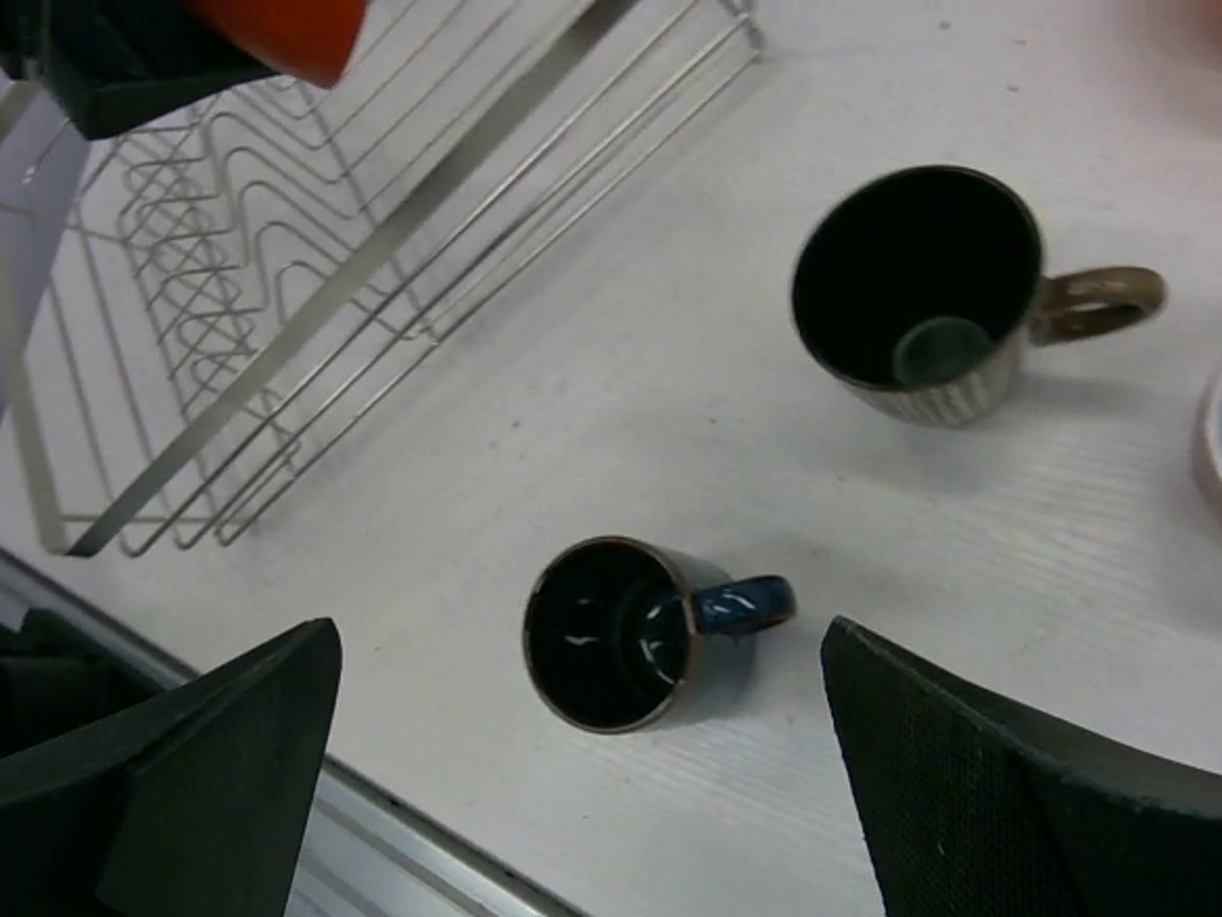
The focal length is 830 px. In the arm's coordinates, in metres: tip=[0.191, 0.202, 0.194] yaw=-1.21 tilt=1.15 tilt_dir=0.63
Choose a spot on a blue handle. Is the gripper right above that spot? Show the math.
Blue handle: at (755, 604)
Where the gripper would land: (828, 649)
Offset right in the picture ≈ -0.004 m
Offset up in the picture ≈ 0.011 m
Picture right, in the arm's axes = (cos(yaw), sin(yaw)) = (cos(-1.21), sin(-1.21)) = (0.353, -0.936)
Picture up, in the arm's axes = (-sin(yaw), cos(yaw)) = (0.936, 0.353)
Move = offset right × picture right + offset up × picture up = -0.004 × (0.353, -0.936) + 0.011 × (0.936, 0.353) = (0.009, 0.008) m
Goal = tip + move = (0.191, 0.202) + (0.009, 0.008) = (0.200, 0.210) m
Length of the move = √(0.009² + 0.008²) = 0.012 m
Lined up (within 0.02 m)? 0.012 < 0.02, so yes
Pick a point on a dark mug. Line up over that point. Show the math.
Dark mug: at (638, 627)
Where the gripper would land: (828, 649)
Offset right in the picture ≈ -0.069 m
Offset up in the picture ≈ 0.009 m
Picture right, in the arm's axes = (cos(yaw), sin(yaw)) = (cos(-1.21), sin(-1.21)) = (0.353, -0.936)
Picture up, in the arm's axes = (-sin(yaw), cos(yaw)) = (0.936, 0.353)
Move = offset right × picture right + offset up × picture up = -0.069 × (0.353, -0.936) + 0.009 × (0.936, 0.353) = (-0.016, 0.068) m
Goal = tip + move = (0.191, 0.202) + (-0.016, 0.068) = (0.175, 0.270) m
Length of the move = √((-0.016)² + 0.068²) = 0.070 m
Lined up already (within 0.02 m)? 0.070 ≥ 0.02, so no
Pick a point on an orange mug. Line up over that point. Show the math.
Orange mug: at (303, 40)
Where the gripper would land: (828, 649)
Offset right in the picture ≈ -0.103 m
Offset up in the picture ≈ 0.177 m
Picture right, in the arm's axes = (cos(yaw), sin(yaw)) = (cos(-1.21), sin(-1.21)) = (0.353, -0.936)
Picture up, in the arm's axes = (-sin(yaw), cos(yaw)) = (0.936, 0.353)
Move = offset right × picture right + offset up × picture up = -0.103 × (0.353, -0.936) + 0.177 × (0.936, 0.353) = (0.129, 0.159) m
Goal = tip + move = (0.191, 0.202) + (0.129, 0.159) = (0.320, 0.361) m
Length of the move = √(0.129² + 0.159²) = 0.205 m
Lined up already (within 0.02 m)? 0.205 ≥ 0.02, so no
